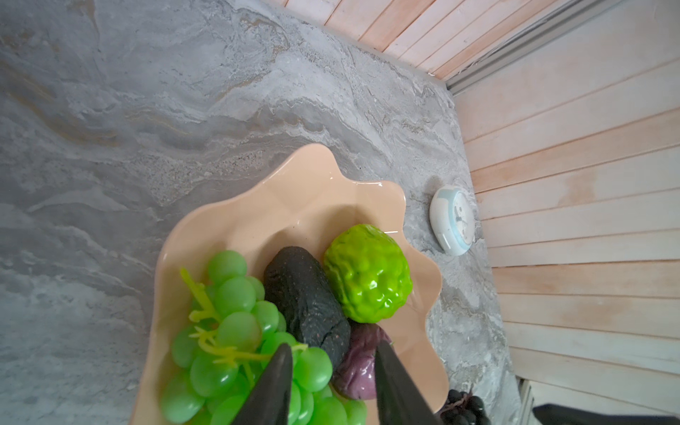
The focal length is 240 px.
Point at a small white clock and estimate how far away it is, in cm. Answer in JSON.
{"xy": [452, 217], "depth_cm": 36.1}
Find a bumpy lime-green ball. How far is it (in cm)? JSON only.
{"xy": [364, 260], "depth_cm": 16.7}
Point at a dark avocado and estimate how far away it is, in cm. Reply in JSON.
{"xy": [296, 282], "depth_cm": 15.6}
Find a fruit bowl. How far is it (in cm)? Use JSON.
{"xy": [305, 204], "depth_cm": 17.4}
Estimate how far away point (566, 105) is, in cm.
46.5
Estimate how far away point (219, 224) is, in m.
0.12
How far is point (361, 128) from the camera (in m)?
0.30
